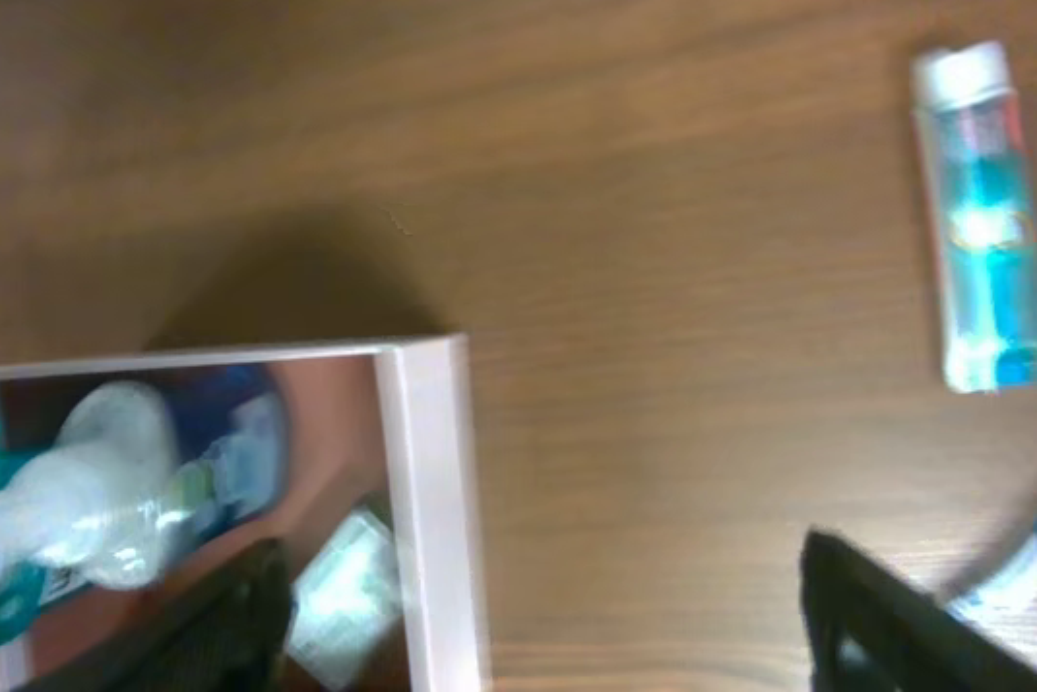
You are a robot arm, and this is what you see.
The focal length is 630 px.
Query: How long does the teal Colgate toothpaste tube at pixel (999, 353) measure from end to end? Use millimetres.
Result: That's around 148 mm.
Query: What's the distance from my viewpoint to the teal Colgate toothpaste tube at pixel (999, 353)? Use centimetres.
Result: The depth is 27.6 cm.
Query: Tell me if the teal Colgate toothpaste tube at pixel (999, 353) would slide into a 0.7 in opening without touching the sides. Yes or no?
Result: No
